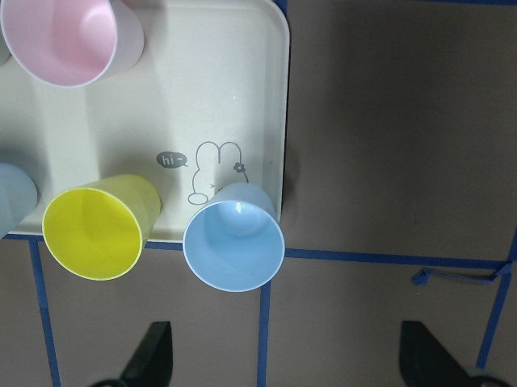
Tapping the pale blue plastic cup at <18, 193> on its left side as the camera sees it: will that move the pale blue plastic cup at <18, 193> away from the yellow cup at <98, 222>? No
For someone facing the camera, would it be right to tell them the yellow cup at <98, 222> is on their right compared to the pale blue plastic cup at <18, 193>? No
